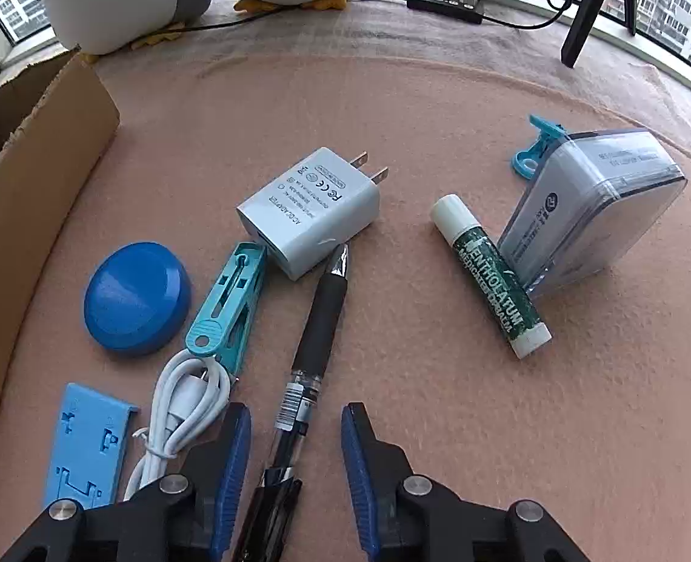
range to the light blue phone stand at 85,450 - 11.2 centimetres
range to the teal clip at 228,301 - 12.5 centimetres
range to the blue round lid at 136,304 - 13.3 centimetres
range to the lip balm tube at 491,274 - 13.5 centimetres
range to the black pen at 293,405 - 11.8 centimetres
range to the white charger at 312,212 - 13.8 centimetres
